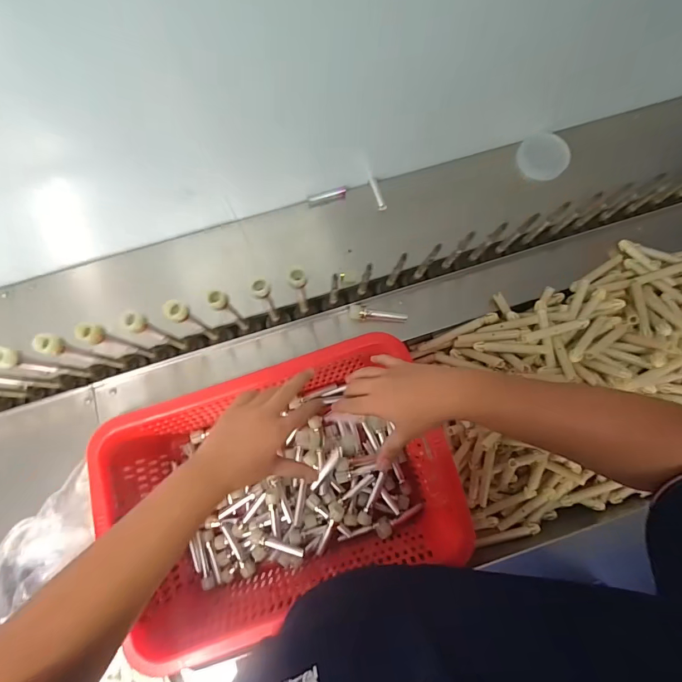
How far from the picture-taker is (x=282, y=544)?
25.91 inches

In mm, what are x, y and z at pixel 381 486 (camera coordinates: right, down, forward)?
(74, 261, 697)

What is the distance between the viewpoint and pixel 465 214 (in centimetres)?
76.7

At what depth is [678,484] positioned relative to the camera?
0.32 m

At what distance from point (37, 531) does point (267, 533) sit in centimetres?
33.6

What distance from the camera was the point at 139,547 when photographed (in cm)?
32.7

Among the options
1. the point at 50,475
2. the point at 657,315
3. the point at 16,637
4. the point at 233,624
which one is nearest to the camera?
the point at 16,637

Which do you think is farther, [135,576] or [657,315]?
[657,315]

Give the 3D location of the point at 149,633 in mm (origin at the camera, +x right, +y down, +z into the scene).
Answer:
(-281, 428, 568)

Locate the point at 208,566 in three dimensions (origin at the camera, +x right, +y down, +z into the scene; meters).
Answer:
(-0.234, 0.399, 0.686)

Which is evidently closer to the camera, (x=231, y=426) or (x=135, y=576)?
(x=135, y=576)

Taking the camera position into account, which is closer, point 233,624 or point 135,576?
point 135,576

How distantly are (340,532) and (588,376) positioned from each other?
479 millimetres

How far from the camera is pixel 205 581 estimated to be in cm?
67.9

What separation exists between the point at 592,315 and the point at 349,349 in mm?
395

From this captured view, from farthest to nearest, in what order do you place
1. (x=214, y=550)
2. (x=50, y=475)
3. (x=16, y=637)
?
(x=50, y=475) > (x=214, y=550) > (x=16, y=637)

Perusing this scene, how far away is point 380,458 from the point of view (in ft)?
1.41

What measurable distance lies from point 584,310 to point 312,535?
1.926 feet

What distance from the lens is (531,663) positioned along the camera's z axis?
1.325 ft

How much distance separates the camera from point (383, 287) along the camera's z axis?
2.216 ft

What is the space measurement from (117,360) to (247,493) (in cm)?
31.3

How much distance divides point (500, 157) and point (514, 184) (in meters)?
0.06

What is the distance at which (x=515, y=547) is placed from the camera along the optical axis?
64.4 centimetres
